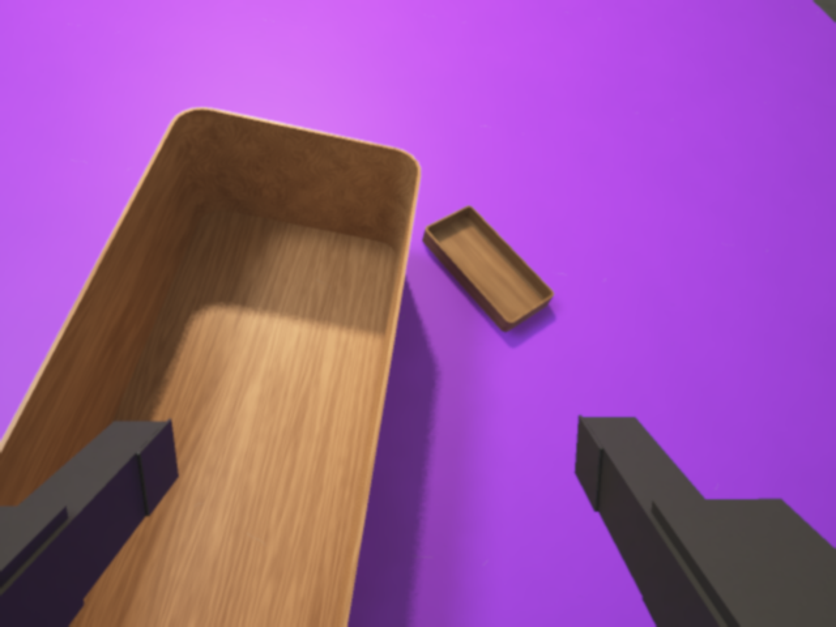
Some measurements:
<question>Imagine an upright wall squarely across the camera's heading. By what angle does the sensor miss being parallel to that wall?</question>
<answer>57 deg</answer>
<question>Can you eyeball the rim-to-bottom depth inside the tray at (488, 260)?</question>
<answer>12 millimetres</answer>
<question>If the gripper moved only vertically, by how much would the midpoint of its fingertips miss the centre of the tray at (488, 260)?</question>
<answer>238 millimetres</answer>
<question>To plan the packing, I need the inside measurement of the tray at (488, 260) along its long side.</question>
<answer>97 millimetres</answer>
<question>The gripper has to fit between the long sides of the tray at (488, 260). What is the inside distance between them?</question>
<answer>45 millimetres</answer>
